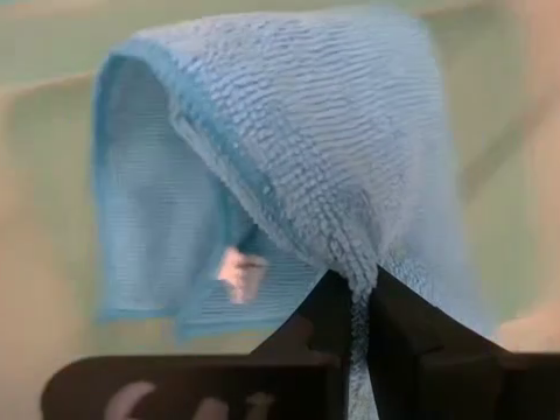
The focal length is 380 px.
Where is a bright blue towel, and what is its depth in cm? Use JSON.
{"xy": [289, 152], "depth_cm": 9.5}
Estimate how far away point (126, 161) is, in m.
0.15
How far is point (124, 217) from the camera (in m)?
0.16
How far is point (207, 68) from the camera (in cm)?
9.5
